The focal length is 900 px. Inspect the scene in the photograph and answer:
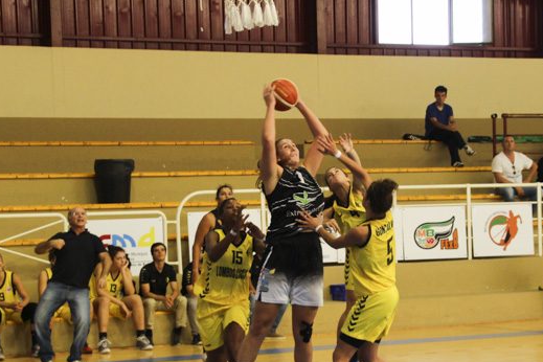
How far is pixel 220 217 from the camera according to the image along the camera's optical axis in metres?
6.77

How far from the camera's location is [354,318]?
591cm

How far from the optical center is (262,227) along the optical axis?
12.2 meters

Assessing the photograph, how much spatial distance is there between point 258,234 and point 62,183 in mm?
8612

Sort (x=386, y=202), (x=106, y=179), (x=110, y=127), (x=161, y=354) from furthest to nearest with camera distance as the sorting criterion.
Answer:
(x=110, y=127)
(x=106, y=179)
(x=161, y=354)
(x=386, y=202)

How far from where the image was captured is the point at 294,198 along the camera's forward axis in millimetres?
6111

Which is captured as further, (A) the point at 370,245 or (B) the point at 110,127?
(B) the point at 110,127

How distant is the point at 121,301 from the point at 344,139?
5.62m

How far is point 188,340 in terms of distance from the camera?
38.1 feet

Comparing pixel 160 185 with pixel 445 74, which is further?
pixel 445 74

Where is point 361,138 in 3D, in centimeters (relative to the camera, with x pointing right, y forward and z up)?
(186, 1855, 88)

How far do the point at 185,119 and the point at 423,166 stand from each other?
470 centimetres

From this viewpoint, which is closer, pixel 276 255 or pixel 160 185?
pixel 276 255

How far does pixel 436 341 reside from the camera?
1102cm

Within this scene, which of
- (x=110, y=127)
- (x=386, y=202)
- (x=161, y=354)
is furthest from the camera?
(x=110, y=127)

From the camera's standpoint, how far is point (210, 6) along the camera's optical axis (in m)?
18.4

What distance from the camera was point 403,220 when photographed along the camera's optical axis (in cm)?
1310

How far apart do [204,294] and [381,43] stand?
44.2ft

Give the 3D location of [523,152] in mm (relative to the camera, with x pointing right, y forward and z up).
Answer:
(5036, 17775, 576)

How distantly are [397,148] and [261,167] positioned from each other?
11.5 metres

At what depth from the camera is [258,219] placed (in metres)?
12.3

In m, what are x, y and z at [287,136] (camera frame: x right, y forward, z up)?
(0.31, 17.92, 0.89)

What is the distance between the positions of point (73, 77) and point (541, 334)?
32.2 ft
